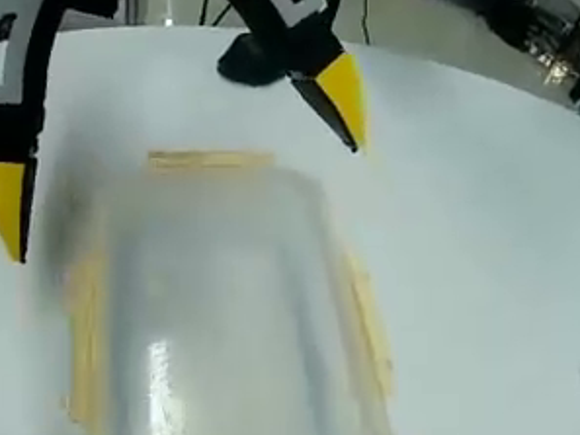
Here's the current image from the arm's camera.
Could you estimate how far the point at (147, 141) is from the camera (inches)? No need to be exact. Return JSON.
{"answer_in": 12}
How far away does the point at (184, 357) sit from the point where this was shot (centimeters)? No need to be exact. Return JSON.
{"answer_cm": 20}
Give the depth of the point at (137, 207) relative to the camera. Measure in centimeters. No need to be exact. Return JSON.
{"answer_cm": 26}
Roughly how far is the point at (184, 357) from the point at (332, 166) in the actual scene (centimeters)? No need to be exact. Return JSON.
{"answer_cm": 20}
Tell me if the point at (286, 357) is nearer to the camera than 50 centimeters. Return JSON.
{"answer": true}
